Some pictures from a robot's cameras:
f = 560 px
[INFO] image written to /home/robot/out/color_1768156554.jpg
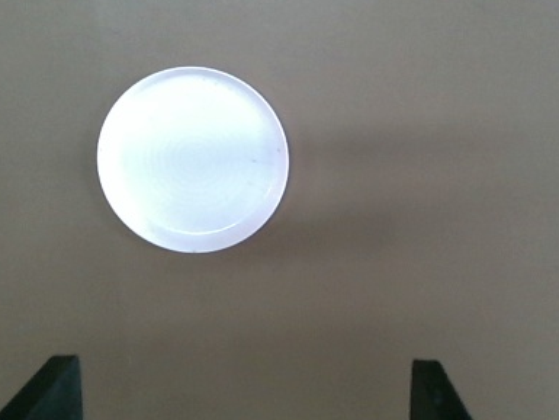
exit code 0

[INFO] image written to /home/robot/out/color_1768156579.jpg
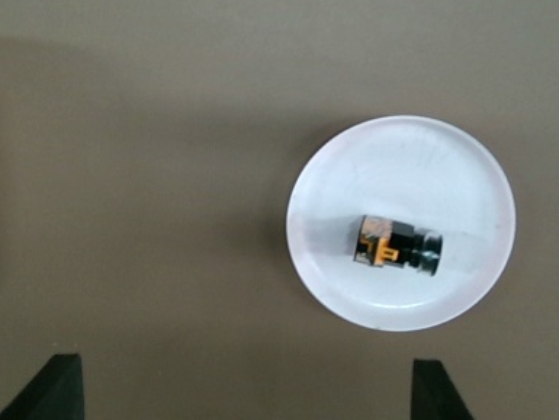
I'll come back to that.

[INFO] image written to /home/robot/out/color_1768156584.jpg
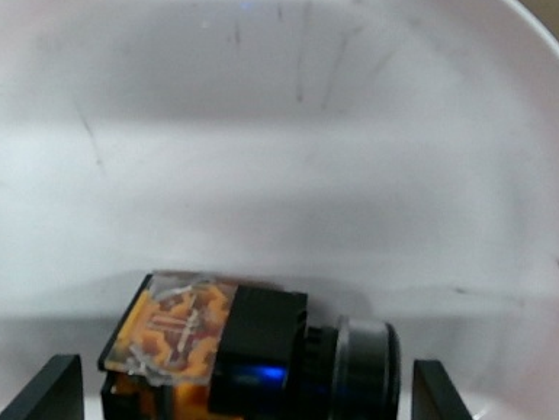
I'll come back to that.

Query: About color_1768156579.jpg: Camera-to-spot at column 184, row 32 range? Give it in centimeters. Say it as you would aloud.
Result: forty-five centimetres
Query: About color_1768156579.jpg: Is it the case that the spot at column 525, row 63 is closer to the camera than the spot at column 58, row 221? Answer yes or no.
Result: yes
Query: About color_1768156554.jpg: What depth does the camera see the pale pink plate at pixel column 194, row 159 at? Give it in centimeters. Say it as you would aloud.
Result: fifty-six centimetres
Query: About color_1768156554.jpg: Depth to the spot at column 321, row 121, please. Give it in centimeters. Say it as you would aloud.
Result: fifty-six centimetres
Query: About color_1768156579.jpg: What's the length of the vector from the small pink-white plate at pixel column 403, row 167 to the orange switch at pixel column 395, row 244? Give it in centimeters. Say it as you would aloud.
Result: seven centimetres
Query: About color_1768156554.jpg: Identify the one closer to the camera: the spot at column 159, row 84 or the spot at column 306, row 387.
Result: the spot at column 159, row 84
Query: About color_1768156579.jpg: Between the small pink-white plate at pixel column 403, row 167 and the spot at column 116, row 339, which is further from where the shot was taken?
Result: the spot at column 116, row 339
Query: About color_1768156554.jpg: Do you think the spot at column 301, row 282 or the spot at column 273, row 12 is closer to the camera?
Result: the spot at column 273, row 12
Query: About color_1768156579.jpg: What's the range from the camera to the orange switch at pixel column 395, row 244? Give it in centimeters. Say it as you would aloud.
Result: forty-five centimetres
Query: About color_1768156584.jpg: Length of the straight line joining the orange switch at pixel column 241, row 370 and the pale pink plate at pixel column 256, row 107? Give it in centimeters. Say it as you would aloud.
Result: six centimetres
